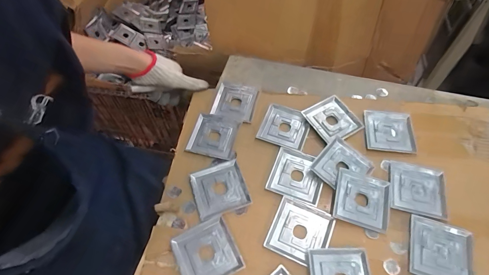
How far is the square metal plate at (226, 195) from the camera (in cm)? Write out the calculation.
Opposite edges: (193, 197), (244, 181)
Physical size ≈ 9.4 cm
Size in pixels = √((244 − 193)² + (197 − 181)²) = 53 px
Focal length ≈ 290 px
Depth = focal length × physical size / size in pixels = 290 × 9.4 / 53 = 51.4 cm
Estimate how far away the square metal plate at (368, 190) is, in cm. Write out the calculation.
Opposite edges: (335, 192), (389, 209)
Physical size ≈ 9.5 cm
Size in pixels = √((389 − 335)² + (209 − 192)²) = 57 px
Depth = focal length × physical size / size in pixels = 290 × 9.5 / 57 = 48.3 cm
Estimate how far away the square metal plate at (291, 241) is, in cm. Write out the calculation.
Opposite edges: (272, 220), (328, 245)
Physical size ≈ 9.6 cm
Size in pixels = √((328 − 272)² + (245 − 220)²) = 61 px
Depth = focal length × physical size / size in pixels = 290 × 9.6 / 61 = 45.6 cm
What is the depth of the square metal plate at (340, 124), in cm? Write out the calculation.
Opposite edges: (318, 102), (347, 137)
Physical size ≈ 9.0 cm
Size in pixels = √((347 − 318)² + (137 − 102)²) = 45 px
Depth = focal length × physical size / size in pixels = 290 × 9.0 / 45 = 58.0 cm
